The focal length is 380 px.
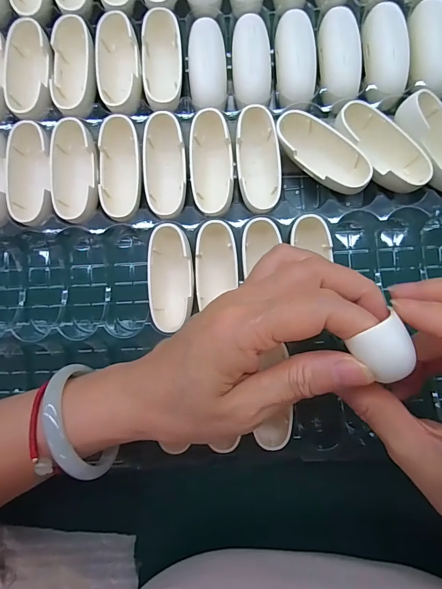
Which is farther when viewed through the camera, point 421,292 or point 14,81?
point 14,81

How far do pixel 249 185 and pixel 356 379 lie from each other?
0.511ft

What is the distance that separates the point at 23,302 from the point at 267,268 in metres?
0.187

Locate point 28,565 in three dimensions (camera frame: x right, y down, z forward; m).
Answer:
(-0.137, 0.193, 0.277)

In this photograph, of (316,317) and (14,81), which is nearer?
(316,317)

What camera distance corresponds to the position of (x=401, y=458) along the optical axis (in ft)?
0.598

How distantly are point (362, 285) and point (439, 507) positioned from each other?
0.385ft

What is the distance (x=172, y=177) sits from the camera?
0.266 metres

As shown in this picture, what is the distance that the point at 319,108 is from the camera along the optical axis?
0.245 m

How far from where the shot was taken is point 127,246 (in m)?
0.272

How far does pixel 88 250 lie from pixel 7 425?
126 mm

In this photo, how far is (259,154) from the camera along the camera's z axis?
10.70 inches

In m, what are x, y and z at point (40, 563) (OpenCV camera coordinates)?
(-0.129, 0.191, 0.277)

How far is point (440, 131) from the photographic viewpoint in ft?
0.783

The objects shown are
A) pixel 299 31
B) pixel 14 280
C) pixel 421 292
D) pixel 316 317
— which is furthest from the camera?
pixel 14 280

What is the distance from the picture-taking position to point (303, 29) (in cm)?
24.5

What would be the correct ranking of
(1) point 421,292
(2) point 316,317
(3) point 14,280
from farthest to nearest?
(3) point 14,280 → (1) point 421,292 → (2) point 316,317

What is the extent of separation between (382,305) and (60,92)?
0.254 meters

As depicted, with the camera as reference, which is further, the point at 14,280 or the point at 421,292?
the point at 14,280

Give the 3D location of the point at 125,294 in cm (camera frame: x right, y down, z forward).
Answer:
(-6.9, 0.0, 27.1)

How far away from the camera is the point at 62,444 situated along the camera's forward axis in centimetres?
18.7

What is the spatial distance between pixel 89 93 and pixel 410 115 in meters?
0.210

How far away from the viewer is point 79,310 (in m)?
0.267
